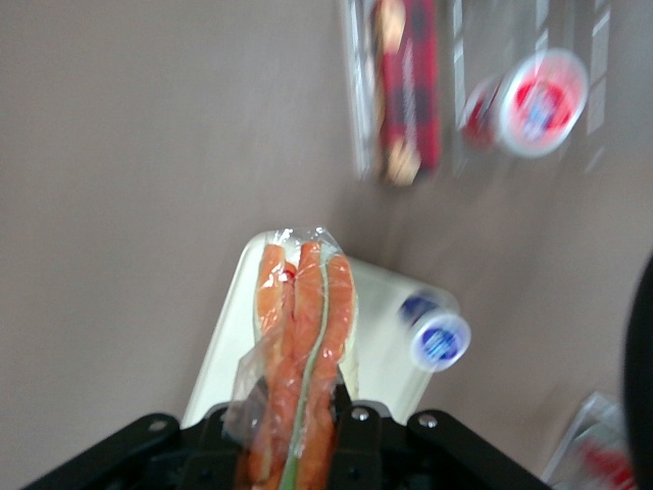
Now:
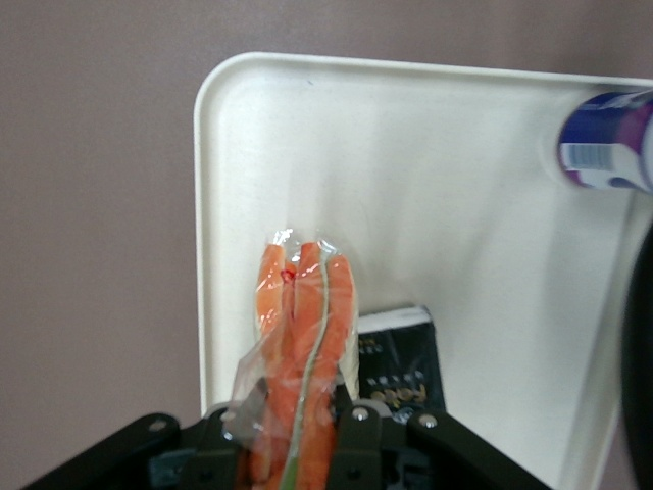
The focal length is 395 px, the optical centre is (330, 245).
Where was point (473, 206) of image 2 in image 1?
[356, 323]
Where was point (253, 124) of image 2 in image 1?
hidden
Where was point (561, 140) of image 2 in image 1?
[402, 306]
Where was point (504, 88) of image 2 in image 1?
[382, 278]
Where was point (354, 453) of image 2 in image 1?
on the gripper
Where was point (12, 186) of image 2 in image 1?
[142, 251]
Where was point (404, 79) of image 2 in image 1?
hidden
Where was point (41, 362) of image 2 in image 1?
[120, 336]
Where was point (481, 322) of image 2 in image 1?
hidden
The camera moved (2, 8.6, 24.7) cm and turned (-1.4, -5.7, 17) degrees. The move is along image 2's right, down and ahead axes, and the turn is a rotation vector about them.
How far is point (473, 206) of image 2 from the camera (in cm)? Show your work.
Match in image 1: (356, 323)
Lens distortion: small
With the camera's turn undone = (356, 323) rotated by (1.4, 5.7, -17) degrees = (416, 297)
Disparity in y = 297 - 206 = 91 px
Pixels from centre = 297 - 245 = 52 px
Depth = (focal length · move down - pixels from centre · move ahead) / disparity = (395 · 8.6 - 52 · 24.7) / 91 = (3397 - 1284.4) / 91 = 2112.6 / 91 = 23.2 cm
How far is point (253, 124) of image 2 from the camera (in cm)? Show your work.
Match in image 1: hidden, so can't triangulate
Depth by eye ≈ 21.2 cm
